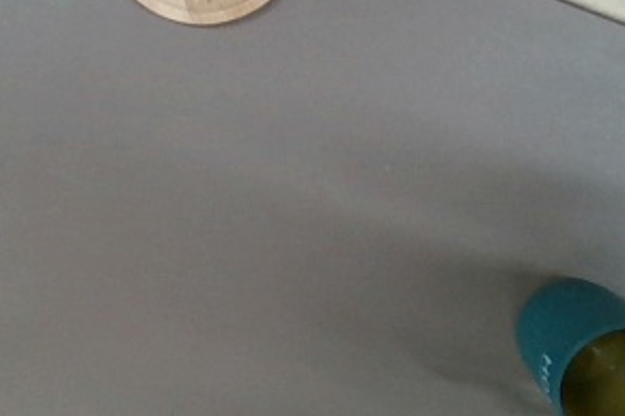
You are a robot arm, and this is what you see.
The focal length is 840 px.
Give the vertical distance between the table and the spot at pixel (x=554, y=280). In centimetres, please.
Measured up from the table, the spot at pixel (x=554, y=280) is at 0.0 cm.
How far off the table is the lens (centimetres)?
The camera is 57.5 cm above the table.
